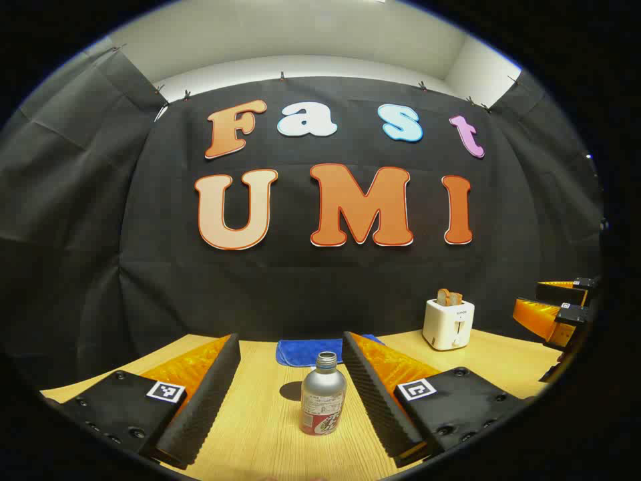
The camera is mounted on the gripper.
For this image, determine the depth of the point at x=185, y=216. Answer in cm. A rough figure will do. 68 centimetres
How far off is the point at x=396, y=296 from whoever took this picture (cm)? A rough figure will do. 74 centimetres
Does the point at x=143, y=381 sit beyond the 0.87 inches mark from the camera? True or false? true
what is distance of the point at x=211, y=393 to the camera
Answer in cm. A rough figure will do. 7 centimetres
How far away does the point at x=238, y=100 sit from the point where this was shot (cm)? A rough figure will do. 81 centimetres
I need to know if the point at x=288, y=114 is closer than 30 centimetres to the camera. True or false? false
